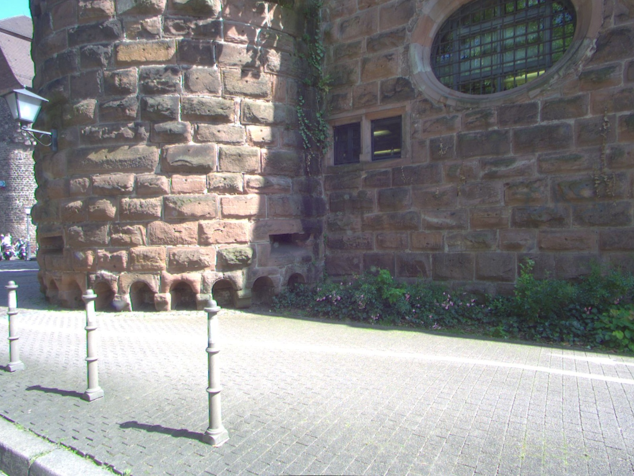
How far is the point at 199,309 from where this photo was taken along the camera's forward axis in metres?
6.91

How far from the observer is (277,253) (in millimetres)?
7525

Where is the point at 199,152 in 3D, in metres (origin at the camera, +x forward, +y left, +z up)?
(6.79, 2.05, 1.43)

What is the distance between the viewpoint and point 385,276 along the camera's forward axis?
6340mm

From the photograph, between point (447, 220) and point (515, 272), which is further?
point (447, 220)

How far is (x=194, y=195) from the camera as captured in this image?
6788 millimetres

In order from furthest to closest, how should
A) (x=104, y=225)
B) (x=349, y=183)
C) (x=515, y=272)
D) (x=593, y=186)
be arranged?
(x=349, y=183), (x=104, y=225), (x=515, y=272), (x=593, y=186)

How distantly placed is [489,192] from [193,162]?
503 centimetres

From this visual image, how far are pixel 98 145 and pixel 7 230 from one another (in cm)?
3739

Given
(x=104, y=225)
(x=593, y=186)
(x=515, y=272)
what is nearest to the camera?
(x=593, y=186)

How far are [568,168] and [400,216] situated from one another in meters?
2.70

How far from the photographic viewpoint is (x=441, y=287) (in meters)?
6.88

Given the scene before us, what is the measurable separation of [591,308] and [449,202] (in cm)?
261

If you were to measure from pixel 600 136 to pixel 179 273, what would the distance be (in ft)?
22.8

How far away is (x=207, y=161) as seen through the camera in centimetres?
676

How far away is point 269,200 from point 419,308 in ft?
10.7

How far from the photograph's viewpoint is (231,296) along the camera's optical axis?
7391 millimetres

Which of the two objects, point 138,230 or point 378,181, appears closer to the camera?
point 138,230

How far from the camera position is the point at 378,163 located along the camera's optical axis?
7531 mm

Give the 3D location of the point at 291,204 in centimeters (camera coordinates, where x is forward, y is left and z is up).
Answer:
(746, 50, 61)

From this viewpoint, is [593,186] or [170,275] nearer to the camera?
[593,186]

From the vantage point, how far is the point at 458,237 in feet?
22.3

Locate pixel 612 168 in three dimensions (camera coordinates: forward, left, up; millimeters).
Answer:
(5705, -4306, 969)
